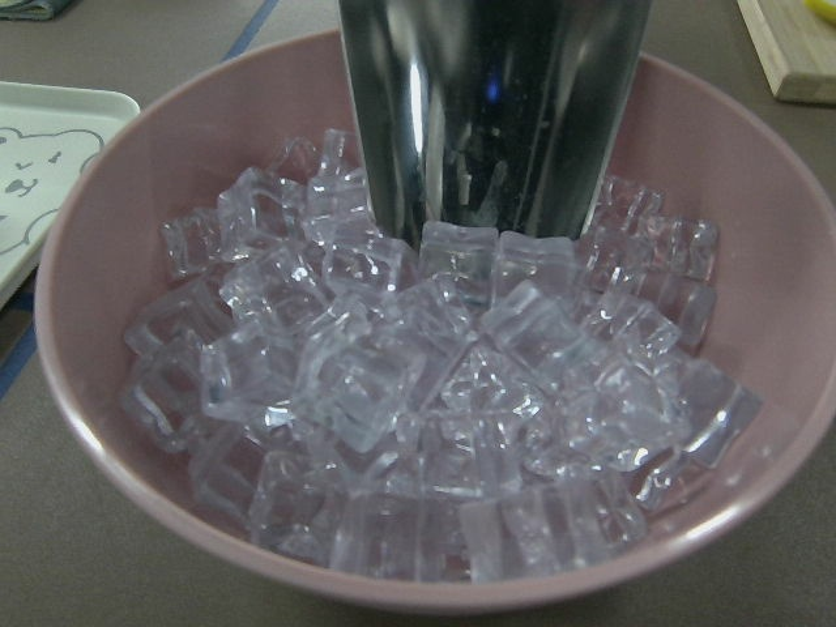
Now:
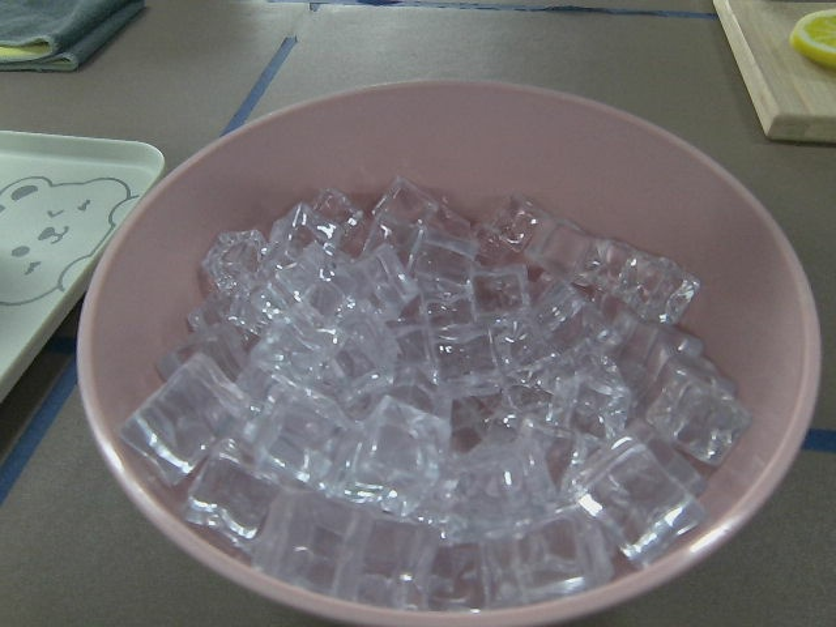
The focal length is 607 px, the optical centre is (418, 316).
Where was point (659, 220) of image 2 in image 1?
[662, 171]
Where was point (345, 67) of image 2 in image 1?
[334, 19]
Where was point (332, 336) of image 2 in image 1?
moved
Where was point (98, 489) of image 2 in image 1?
[60, 452]
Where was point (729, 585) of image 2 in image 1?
[727, 560]
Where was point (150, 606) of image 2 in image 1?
[111, 575]
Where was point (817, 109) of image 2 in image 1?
[828, 68]
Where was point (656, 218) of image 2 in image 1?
[659, 170]
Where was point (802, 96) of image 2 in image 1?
[813, 54]
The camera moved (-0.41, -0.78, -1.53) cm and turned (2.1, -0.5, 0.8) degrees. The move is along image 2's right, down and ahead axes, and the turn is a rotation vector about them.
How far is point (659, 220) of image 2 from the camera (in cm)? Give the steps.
In image 1: (662, 171)
Lens distortion: small
With the camera's turn undone = (662, 171) rotated by (-2.1, 0.5, -0.8) degrees = (664, 190)
Disparity in y = 190 - 220 = -30 px
Pixels from centre = 190 - 316 = -126 px
Depth = (focal length * move down - pixels from centre * move ahead) / disparity = (607 * (-0.78) - (-126) * (-1.53)) / (-30) = (-473.46 - 192.78) / (-30) = -666.24 / (-30) = 22.2 cm
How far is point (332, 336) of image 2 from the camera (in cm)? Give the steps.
In image 1: it moved, so can't triangulate
Estimated depth: about 20.1 cm
